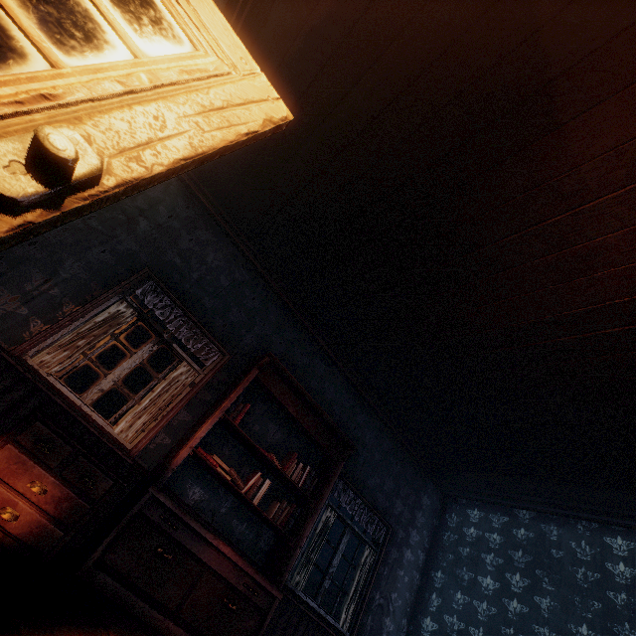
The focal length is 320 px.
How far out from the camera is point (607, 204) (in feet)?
8.38

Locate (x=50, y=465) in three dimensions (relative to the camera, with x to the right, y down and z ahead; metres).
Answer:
(-2.11, 1.16, 2.51)

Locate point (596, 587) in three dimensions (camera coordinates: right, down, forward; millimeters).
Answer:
(3640, 3523, 4152)

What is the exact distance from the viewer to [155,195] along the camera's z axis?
4.38 m

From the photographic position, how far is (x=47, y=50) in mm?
983

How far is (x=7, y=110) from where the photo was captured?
857mm

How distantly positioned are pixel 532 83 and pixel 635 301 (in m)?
2.10

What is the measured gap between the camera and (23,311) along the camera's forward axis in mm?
3213

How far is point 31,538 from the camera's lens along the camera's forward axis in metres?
2.35

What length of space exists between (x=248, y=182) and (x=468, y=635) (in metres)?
7.12

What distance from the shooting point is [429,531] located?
6.00 meters

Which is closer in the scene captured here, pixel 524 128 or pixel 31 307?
pixel 524 128

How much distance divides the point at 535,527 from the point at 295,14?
7.43 meters

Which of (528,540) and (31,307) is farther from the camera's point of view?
(528,540)

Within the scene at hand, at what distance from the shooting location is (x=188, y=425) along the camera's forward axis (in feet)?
12.7

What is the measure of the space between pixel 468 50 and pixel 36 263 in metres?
4.48

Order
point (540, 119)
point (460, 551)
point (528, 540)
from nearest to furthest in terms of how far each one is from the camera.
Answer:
point (540, 119), point (528, 540), point (460, 551)

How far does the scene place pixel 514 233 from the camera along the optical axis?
9.93ft

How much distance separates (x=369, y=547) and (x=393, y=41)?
6349 mm

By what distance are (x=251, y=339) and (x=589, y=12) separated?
4.44 meters

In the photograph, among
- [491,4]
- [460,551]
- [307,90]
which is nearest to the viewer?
[491,4]

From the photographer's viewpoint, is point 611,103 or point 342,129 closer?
point 611,103

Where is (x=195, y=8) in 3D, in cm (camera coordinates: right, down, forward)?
(-53, -134, 138)
